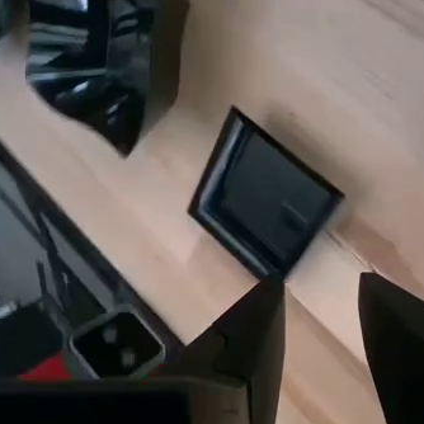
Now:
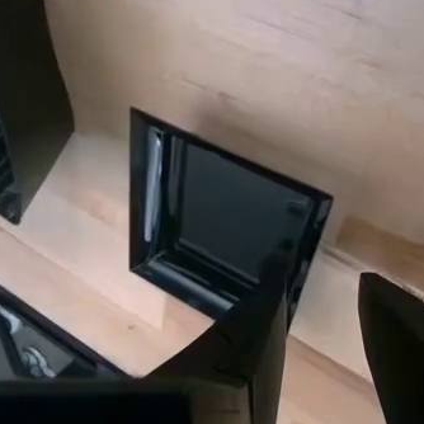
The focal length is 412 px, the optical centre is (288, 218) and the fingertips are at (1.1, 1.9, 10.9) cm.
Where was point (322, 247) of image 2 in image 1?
[325, 228]
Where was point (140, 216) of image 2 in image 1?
[206, 176]
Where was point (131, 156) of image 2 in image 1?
[219, 137]
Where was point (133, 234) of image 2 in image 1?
[198, 188]
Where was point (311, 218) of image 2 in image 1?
[325, 207]
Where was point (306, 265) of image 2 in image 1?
[310, 239]
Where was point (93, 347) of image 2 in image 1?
[119, 270]
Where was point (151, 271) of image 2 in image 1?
[199, 216]
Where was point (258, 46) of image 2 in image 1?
[321, 88]
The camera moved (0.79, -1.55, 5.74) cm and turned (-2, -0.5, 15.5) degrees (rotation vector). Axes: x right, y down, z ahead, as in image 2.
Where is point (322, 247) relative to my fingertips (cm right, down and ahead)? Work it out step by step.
Same point in image 1: (325, 228)
Lens distortion: small
Corrected for the turn = (325, 228) rotated by (2, 0.5, -15.5) degrees = (328, 203)
Parallax in y = 203 - 247 = -44 px
Pixels from centre = 203 - 218 = -15 px
Depth = (focal length * move down - pixels from centre * move ahead) / parallax = (412 * (-1.55) - (-15) * 5.74) / (-44) = (-638.6 - (-86.1)) / (-44) = -552.5 / (-44) = 12.6 cm
Right of the camera = (x - centre x) * depth / focal length = (322 - 288) * 12.6 / 412 = 1.0 cm
Down from the camera = (y - centre y) * depth / focal length = (247 - 218) * 12.6 / 412 = 0.9 cm
Offset = (right, down, depth) - fingertips = (1.0, 0.9, 12.6) - (1.1, 1.9, 10.9) = (-0.1, -1.0, 1.7) cm
Would closing now pinch that exact spot? no
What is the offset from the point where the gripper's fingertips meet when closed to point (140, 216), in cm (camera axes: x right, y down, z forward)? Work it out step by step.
Same point in image 1: (206, 176)
Lens distortion: small
Corrected for the turn = (206, 176) rotated by (2, 0.5, -15.5) degrees = (199, 185)
Parallax in x = 199 - 140 = 59 px
Pixels from centre = 199 - 288 = -89 px
Depth = (focal length * move right - pixels from centre * move ahead) / parallax = (412 * 0.79 - (-89) * 5.74) / 59 = (325.48 - (-510.86)) / 59 = 836.34 / 59 = 14.2 cm
Right of the camera = (x - centre x) * depth / focal length = (140 - 288) * 14.2 / 412 = -5.1 cm
Down from the camera = (y - centre y) * depth / focal length = (216 - 218) * 14.2 / 412 = -0.1 cm
Offset = (right, down, depth) - fingertips = (-5.1, -0.1, 14.2) - (1.1, 1.9, 10.9) = (-6.2, -2.0, 3.3) cm
Would closing now pinch that exact spot? no
